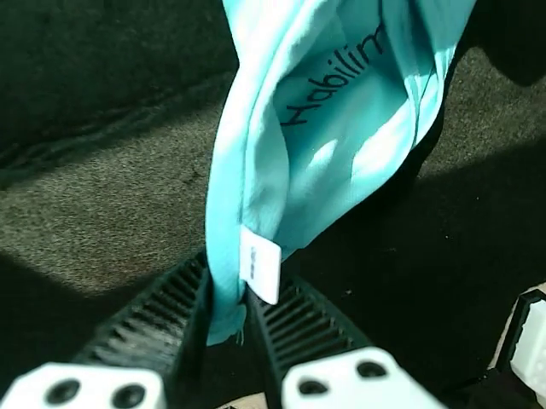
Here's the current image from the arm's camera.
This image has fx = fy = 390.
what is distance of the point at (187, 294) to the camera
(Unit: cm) Depth: 10.5 centimeters.
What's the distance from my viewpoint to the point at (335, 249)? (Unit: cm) Somewhere near 23.9 centimeters.
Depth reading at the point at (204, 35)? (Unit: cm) Estimated at 20.8 centimeters.
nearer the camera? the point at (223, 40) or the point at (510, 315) Closer: the point at (223, 40)
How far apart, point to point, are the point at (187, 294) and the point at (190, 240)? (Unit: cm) I get 13.5 centimeters.
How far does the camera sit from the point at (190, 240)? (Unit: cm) Somewhere near 23.7 centimeters.
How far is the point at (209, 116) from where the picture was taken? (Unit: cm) Somewhere near 21.9 centimeters.
